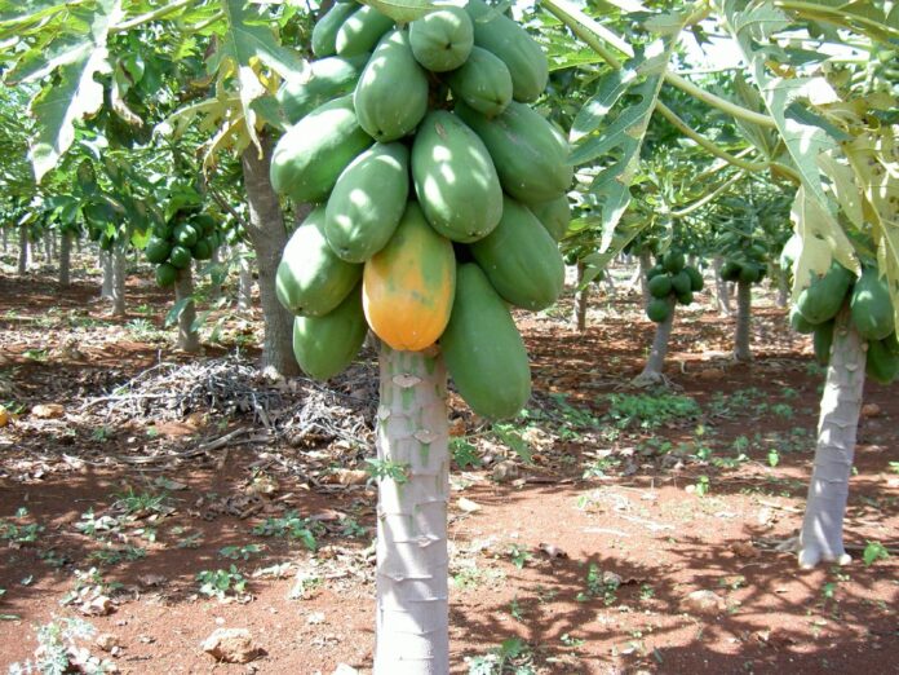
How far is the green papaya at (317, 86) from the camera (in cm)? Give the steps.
Edge pixels: (279, 105), (367, 57)
Actual span ≈ 20.1 cm
Span in pixels = √((367 − 279)² + (105 − 57)²) = 100 px
Focal length ≈ 790 px
Distance from the camera = focal length × actual span / span in pixels = 790 × 20.1 / 100 = 158.8 cm
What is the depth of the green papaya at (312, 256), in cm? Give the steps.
Edge pixels: (293, 233), (340, 304)
Actual span ≈ 16.1 cm
Span in pixels = √((340 − 293)² + (304 − 233)²) = 85 px
Distance from the camera = focal length × actual span / span in pixels = 790 × 16.1 / 85 = 149.6 cm
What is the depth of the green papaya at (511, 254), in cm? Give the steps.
Edge pixels: (506, 198), (540, 310)
Actual span ≈ 22.4 cm
Span in pixels = √((540 − 506)² + (310 − 198)²) = 117 px
Distance from the camera = focal length × actual span / span in pixels = 790 × 22.4 / 117 = 151.2 cm
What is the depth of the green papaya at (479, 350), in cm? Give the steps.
Edge pixels: (458, 267), (520, 411)
Actual span ≈ 29.4 cm
Span in pixels = √((520 − 458)² + (411 − 267)²) = 157 px
Distance from the camera = focal length × actual span / span in pixels = 790 × 29.4 / 157 = 147.9 cm
